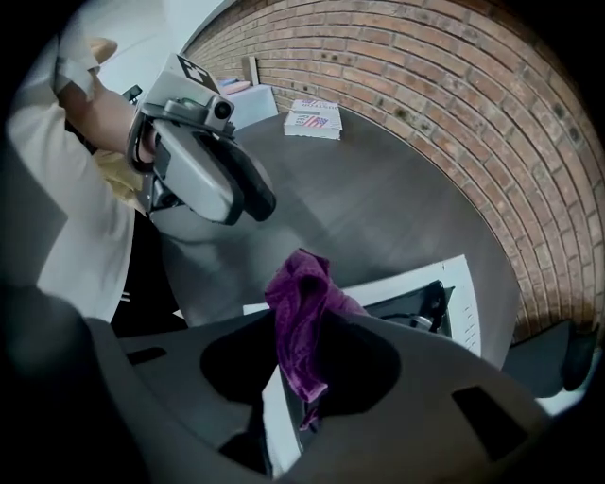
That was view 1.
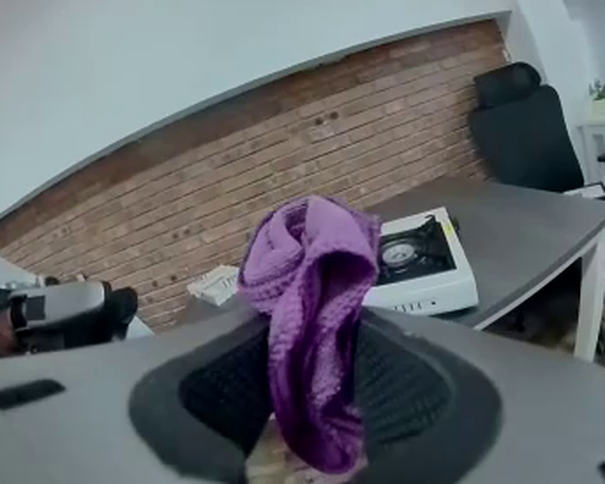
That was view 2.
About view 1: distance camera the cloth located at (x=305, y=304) 8.1 centimeters
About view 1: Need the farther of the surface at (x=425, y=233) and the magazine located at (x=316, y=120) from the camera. The magazine located at (x=316, y=120)
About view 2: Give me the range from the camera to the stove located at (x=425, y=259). 49.0 centimeters
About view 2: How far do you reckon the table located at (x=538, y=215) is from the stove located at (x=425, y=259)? 37.0 centimeters
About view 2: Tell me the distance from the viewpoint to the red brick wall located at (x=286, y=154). 108.2 centimeters
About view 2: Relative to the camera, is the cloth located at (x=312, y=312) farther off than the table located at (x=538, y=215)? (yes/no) No
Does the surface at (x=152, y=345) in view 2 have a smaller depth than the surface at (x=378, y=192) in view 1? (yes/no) Yes
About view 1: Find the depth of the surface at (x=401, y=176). 32.3 centimeters
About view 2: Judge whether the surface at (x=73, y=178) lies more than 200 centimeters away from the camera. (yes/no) No
